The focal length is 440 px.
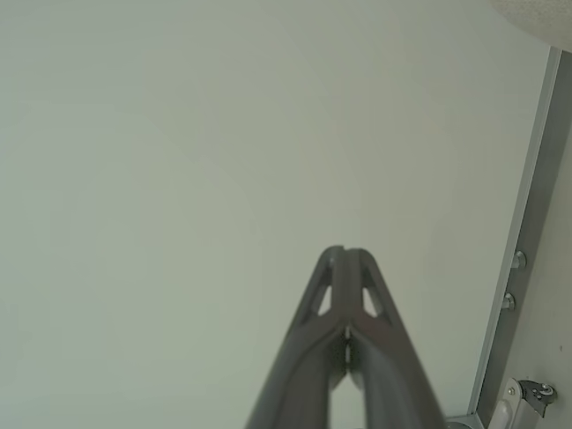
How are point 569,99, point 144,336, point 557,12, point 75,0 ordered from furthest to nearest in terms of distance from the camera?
1. point 144,336
2. point 569,99
3. point 75,0
4. point 557,12

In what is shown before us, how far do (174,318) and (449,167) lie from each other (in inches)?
21.56

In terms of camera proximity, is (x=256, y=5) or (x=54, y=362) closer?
(x=256, y=5)

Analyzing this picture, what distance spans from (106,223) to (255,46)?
36.2 centimetres

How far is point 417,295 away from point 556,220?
282 millimetres

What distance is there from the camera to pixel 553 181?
28.55 inches

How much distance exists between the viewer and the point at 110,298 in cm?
77.8

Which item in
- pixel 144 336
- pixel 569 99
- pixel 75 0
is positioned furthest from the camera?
pixel 144 336

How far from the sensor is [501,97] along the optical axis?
0.64 m

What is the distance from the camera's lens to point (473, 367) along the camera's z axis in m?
0.88

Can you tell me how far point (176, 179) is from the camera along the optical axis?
68.7 centimetres

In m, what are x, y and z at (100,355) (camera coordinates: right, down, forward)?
(-0.344, 0.264, 0.833)

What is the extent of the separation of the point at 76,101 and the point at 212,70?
7.74 inches

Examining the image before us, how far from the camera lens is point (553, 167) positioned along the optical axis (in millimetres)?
725

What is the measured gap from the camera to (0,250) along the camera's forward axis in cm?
73.3

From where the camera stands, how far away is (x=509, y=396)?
757 mm

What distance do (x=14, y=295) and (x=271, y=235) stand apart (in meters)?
0.45

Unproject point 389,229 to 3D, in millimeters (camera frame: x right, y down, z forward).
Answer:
(177, 26, 732)

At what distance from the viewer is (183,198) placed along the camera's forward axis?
700 millimetres

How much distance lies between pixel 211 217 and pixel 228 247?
62mm

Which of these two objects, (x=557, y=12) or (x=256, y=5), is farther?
(x=256, y=5)

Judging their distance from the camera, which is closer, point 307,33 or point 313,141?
point 307,33

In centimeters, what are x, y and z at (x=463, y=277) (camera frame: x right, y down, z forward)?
(33.1, 11.8, 77.8)
